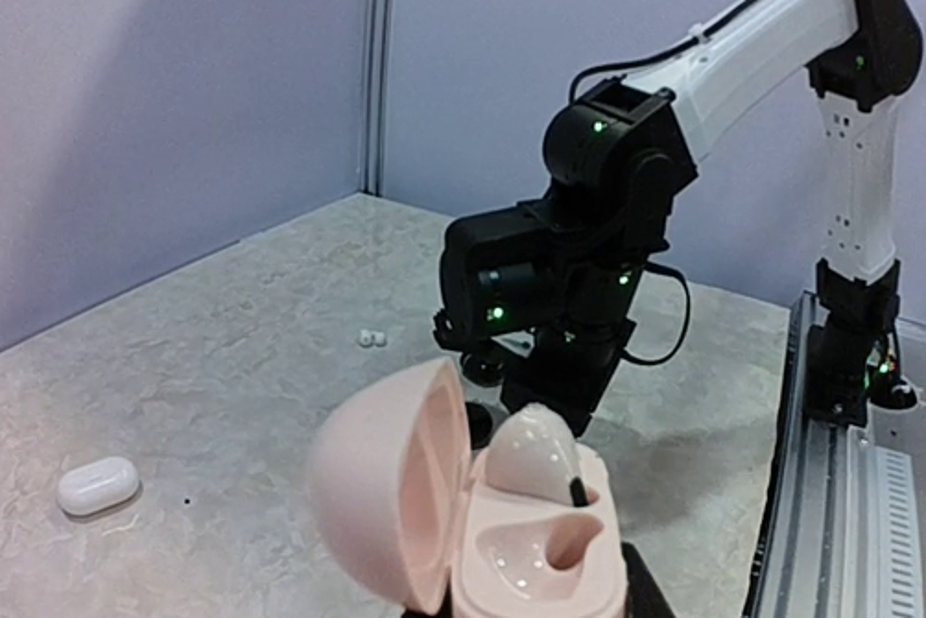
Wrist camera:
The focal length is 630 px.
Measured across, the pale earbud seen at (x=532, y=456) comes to 1.2cm.
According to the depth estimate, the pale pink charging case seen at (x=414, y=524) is 6.7cm from the camera.
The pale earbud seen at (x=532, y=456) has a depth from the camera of 8.4cm.
